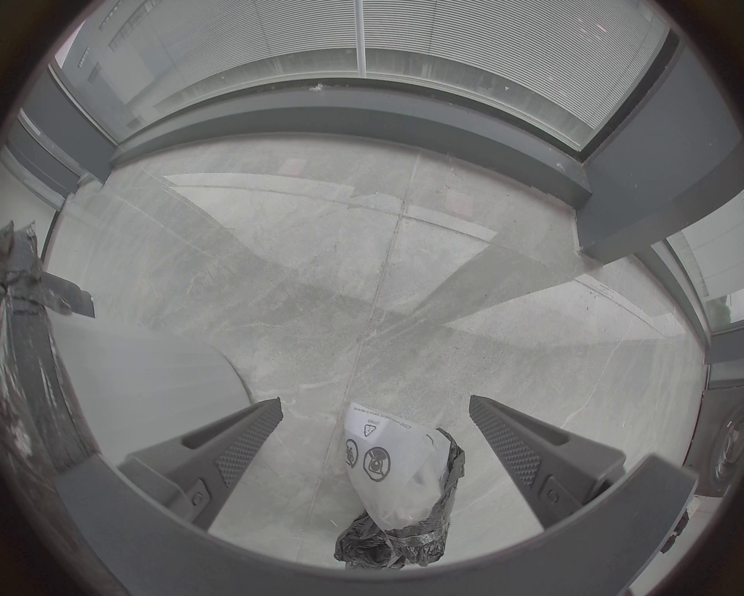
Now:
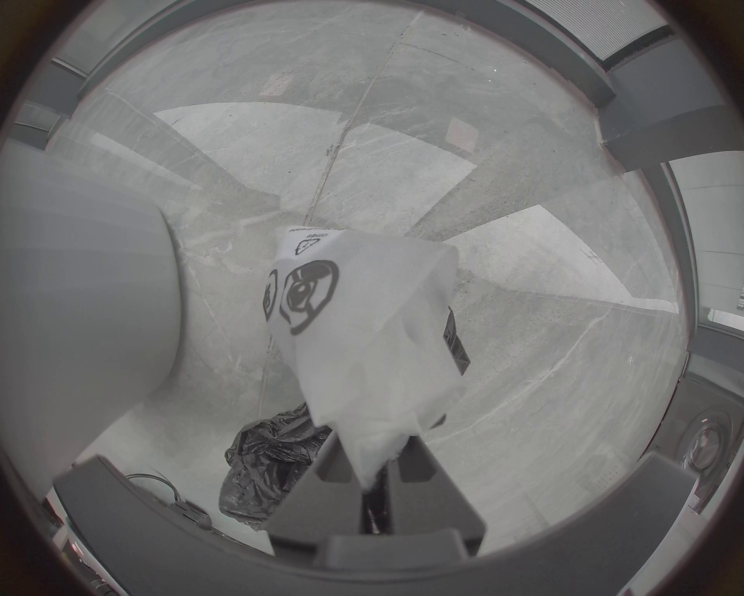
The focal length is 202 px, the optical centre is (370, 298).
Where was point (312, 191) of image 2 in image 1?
[349, 369]
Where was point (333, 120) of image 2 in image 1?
[359, 312]
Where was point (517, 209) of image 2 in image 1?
[494, 360]
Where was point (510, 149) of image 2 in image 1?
[490, 310]
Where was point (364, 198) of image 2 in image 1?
[384, 374]
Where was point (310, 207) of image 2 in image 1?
[349, 380]
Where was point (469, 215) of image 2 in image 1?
[457, 374]
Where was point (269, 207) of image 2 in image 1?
[320, 378]
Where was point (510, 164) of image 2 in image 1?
[490, 324]
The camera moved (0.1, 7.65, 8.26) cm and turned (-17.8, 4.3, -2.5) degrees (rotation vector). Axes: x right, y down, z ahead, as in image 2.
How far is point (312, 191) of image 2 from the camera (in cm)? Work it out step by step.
In image 1: (349, 369)
Lens distortion: too large to triangulate
Depth by eye ≈ 12.1 cm
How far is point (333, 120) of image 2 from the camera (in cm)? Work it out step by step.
In image 1: (359, 312)
Lens distortion: too large to triangulate
Depth by eye ≈ 11.3 cm
